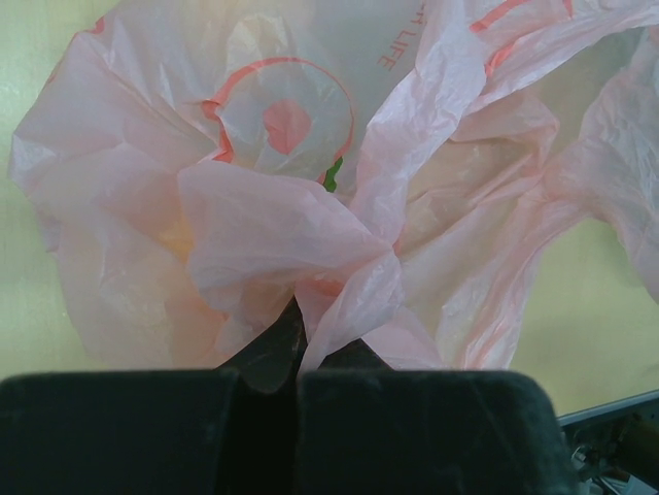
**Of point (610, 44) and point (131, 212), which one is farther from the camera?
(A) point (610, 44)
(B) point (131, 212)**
(A) point (610, 44)

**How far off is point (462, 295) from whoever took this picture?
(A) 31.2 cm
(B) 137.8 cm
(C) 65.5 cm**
(A) 31.2 cm

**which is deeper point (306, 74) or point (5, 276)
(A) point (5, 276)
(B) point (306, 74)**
(B) point (306, 74)

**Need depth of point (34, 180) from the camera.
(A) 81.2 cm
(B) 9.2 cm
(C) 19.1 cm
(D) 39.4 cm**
(C) 19.1 cm

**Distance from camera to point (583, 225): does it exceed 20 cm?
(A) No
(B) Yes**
(B) Yes

